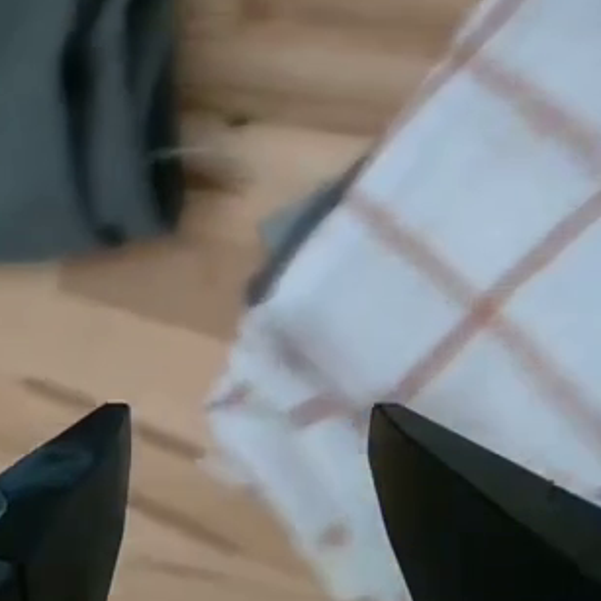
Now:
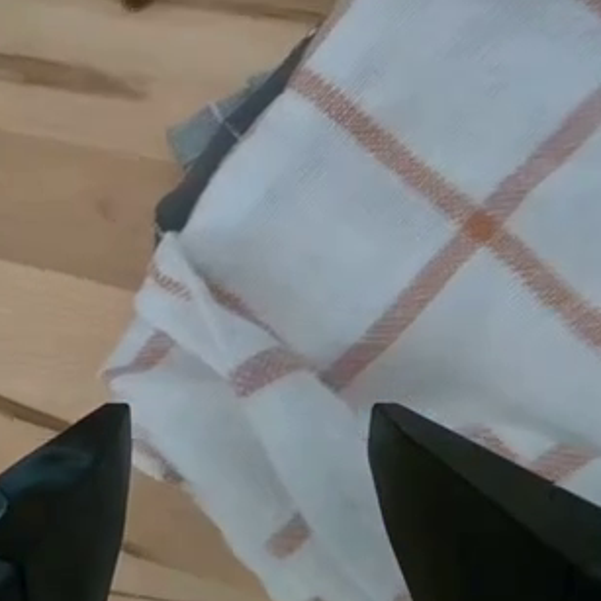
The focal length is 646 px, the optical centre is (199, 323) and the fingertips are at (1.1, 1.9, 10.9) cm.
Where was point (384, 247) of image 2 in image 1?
[411, 323]
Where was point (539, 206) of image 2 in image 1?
[527, 296]
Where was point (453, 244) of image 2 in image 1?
[463, 324]
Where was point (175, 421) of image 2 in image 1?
[255, 445]
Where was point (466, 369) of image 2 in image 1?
[472, 415]
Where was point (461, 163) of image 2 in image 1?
[469, 263]
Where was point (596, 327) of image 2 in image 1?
[567, 387]
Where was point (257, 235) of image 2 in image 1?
[318, 311]
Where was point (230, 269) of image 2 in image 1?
[297, 334]
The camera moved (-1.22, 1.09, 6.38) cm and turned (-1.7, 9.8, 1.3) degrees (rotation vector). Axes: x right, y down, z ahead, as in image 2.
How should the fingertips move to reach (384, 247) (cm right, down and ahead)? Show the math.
Same point in image 1: (411, 323)
Lens distortion: small
With the camera's turn undone = (411, 323) rotated by (1.7, -9.8, -1.3) degrees = (294, 301)
Disparity in x = 294 - 384 = -90 px
Pixels from centre = 294 - 199 = 95 px
Depth = (focal length × move right - pixels from centre × move ahead) / disparity = (646 × (-1.22) - 95 × 6.38) / (-90) = (-788.12 - 606.1) / (-90) = -1394.22 / (-90) = 15.5 cm
Right of the camera = (x - centre x) × depth / focal length = (384 - 199) × 15.5 / 646 = 4.4 cm
Down from the camera = (y - centre y) × depth / focal length = (247 - 323) × 15.5 / 646 = -1.8 cm
From the fingertips = (right, down, depth) - fingertips = (4.4, -1.8, 15.5) - (1.1, 1.9, 10.9) = (3.3, -3.7, 4.6) cm
Would the fingertips close on that exact spot? no
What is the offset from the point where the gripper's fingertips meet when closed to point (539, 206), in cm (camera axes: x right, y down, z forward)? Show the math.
Same point in image 1: (527, 296)
Lens distortion: small
With the camera's turn undone = (527, 296) rotated by (1.7, -9.8, -1.3) degrees = (398, 273)
Disparity in x = 398 - 539 = -141 px
Pixels from centre = 398 - 199 = 199 px
Depth = (focal length × move right - pixels from centre × move ahead) / disparity = (646 × (-1.22) - 199 × 6.38) / (-141) = (-788.12 - 1269.62) / (-141) = -2057.74 / (-141) = 14.6 cm
Right of the camera = (x - centre x) × depth / focal length = (539 - 199) × 14.6 / 646 = 7.7 cm
Down from the camera = (y - centre y) × depth / focal length = (206 - 323) × 14.6 / 646 = -2.6 cm
From the fingertips = (right, down, depth) - fingertips = (7.7, -2.6, 14.6) - (1.1, 1.9, 10.9) = (6.6, -4.5, 3.7) cm
Would the fingertips close on that exact spot? no
